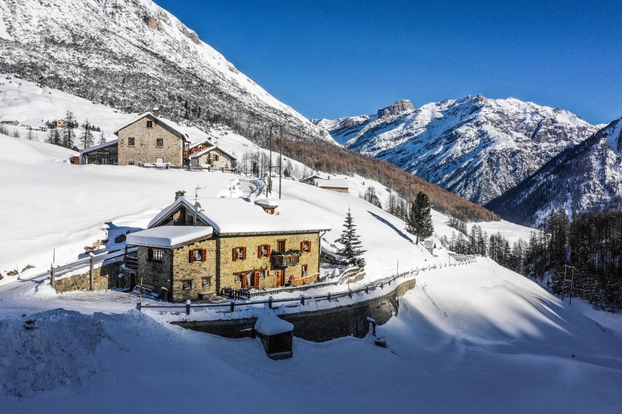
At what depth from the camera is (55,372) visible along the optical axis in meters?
12.2

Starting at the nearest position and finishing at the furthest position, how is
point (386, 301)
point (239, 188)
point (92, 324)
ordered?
point (92, 324) → point (386, 301) → point (239, 188)

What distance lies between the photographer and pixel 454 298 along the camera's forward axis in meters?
41.2

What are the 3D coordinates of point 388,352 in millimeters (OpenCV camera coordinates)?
(4857, 9156, 25041)

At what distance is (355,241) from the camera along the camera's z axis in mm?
45151

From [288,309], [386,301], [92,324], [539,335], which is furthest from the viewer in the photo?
[539,335]

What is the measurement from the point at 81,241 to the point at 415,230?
171ft

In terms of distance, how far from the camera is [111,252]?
101 feet

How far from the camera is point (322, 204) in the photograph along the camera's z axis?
67.3 meters

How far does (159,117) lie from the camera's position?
62.8 meters

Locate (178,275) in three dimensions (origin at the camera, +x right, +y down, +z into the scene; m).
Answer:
(-8.45, 4.40, 25.45)

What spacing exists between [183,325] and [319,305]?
8.43m

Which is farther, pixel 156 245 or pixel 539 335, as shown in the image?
pixel 539 335

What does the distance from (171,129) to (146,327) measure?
53.4 meters

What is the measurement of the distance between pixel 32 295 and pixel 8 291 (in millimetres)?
2105

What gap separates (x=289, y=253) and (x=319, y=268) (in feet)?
20.0

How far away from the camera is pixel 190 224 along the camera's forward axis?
96.6ft

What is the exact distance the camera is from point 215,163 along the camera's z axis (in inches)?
3084

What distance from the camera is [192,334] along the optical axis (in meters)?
17.6

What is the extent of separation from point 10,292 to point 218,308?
12.8 metres

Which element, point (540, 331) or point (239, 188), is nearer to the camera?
point (540, 331)

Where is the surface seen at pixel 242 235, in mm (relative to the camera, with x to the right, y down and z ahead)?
(-4981, 2084, 28912)
